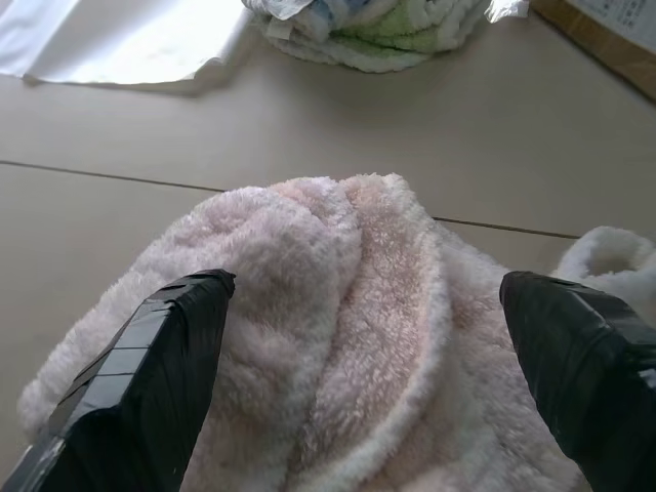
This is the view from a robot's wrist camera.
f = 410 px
Looking through the camera, the spot at (229,246) is about 107 millimetres away.
The spot at (391,443) sits 92 millimetres from the camera.
The camera's distance to the spot at (217,330) comes out to 86 millimetres.
The z-distance from the camera to the spot at (400,56) is 224 millimetres.
The segment joining the spot at (301,334) and the spot at (288,215) has a length of 33 millimetres.
